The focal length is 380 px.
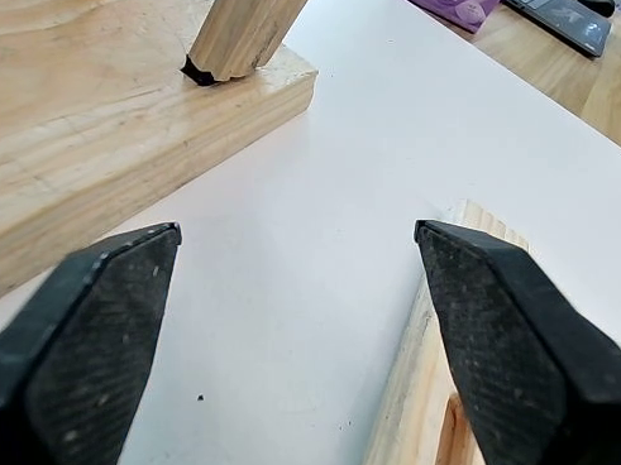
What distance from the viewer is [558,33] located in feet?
1.97

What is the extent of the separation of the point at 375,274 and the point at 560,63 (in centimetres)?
53.0

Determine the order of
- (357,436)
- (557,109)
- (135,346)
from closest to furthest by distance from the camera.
(135,346) < (357,436) < (557,109)

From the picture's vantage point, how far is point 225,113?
15.4 centimetres

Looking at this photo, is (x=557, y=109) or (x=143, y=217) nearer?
(x=143, y=217)

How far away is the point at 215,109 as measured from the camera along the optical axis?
0.15 meters

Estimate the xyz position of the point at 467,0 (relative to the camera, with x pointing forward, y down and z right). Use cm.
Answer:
(43.4, -26.3, 17.7)

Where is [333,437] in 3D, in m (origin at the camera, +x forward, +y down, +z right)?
(0.122, 0.064, 0.007)

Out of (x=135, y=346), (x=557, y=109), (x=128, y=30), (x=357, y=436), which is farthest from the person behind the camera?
(x=557, y=109)

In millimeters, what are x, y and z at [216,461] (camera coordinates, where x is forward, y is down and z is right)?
(108, 64, -26)

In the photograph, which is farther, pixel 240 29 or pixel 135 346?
pixel 240 29

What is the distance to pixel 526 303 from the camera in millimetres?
62

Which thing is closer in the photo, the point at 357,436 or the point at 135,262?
the point at 135,262

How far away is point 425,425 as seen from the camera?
11.8cm

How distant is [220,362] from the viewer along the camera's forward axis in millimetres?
124

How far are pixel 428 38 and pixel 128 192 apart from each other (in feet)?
1.08

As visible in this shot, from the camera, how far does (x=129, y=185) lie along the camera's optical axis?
0.416ft

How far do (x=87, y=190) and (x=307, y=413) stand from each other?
9.7cm

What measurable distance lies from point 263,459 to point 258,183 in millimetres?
107

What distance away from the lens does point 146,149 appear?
0.418ft

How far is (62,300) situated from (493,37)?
0.57m

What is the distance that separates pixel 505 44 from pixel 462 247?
0.52 meters

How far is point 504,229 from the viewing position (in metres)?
0.18
